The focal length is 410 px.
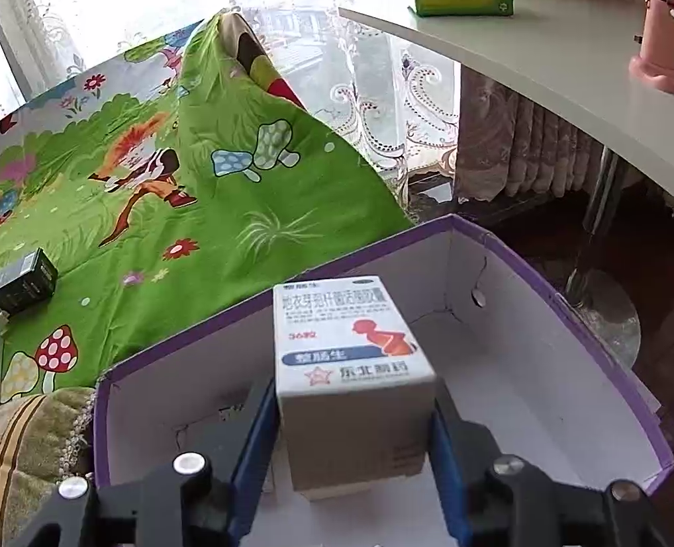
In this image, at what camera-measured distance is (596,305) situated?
94.4 centimetres

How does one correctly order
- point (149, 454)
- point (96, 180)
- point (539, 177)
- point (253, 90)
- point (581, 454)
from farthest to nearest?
1. point (539, 177)
2. point (96, 180)
3. point (253, 90)
4. point (149, 454)
5. point (581, 454)

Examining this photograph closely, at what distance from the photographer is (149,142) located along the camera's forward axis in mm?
510

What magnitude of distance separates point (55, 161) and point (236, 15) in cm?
39.5

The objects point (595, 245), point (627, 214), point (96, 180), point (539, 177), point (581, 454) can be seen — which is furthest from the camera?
point (627, 214)

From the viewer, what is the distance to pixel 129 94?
572mm

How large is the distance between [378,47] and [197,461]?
2.692 ft

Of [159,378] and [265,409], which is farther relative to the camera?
[159,378]

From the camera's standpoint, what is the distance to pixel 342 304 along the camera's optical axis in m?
0.136

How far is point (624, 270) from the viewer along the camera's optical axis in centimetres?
102.9

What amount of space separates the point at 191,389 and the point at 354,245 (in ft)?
0.564

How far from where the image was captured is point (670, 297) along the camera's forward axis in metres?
0.930

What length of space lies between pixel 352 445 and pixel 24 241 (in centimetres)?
55.0

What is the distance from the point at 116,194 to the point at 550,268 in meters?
1.032

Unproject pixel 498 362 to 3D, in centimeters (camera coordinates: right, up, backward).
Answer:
(13.9, -7.7, -32.8)

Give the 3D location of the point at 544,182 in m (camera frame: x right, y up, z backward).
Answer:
(0.577, 0.258, -1.014)

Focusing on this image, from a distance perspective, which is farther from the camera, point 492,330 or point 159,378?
point 492,330

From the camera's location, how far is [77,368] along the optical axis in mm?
273

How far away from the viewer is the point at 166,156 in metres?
0.479

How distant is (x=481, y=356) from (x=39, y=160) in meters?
0.731

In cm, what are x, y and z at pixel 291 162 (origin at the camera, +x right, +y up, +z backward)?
(-4.3, 10.5, -37.3)

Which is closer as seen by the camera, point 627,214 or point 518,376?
point 518,376

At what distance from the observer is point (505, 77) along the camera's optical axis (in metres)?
0.298
